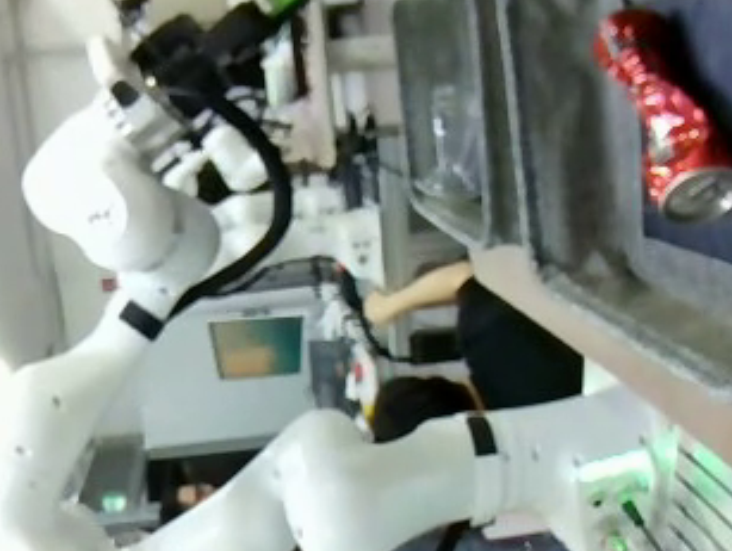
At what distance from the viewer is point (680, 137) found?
1.476 feet

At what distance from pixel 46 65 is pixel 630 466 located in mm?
5221

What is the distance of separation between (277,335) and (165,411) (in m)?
1.551

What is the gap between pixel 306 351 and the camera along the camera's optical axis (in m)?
3.265

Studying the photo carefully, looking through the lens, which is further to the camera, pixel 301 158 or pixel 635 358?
pixel 301 158

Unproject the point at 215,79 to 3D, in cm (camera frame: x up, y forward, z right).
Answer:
(18.8, 80.7, -13.8)

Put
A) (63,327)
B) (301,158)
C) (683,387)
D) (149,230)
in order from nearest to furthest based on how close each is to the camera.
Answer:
(683,387) → (149,230) → (301,158) → (63,327)

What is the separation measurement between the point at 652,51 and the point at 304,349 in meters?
3.039

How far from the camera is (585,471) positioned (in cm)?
88.2

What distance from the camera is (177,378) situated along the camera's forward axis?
15.362 feet

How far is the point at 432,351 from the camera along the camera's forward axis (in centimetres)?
243.2

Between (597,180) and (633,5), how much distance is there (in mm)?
125

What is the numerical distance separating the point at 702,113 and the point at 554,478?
0.530 metres

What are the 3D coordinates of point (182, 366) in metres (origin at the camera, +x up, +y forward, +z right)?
(-0.489, 4.650, -0.996)

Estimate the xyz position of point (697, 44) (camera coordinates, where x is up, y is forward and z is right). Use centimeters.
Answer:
(13.7, 47.5, 19.5)

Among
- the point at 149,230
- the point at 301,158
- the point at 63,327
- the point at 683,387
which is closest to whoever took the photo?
the point at 683,387

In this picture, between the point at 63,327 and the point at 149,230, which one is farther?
the point at 63,327

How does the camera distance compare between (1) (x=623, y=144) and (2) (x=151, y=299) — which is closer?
(1) (x=623, y=144)

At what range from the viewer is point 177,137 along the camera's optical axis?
839 mm

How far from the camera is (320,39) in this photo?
85.06 inches

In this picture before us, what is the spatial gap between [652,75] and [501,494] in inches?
21.12

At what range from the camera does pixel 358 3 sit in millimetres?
4823

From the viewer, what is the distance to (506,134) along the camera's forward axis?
656 mm
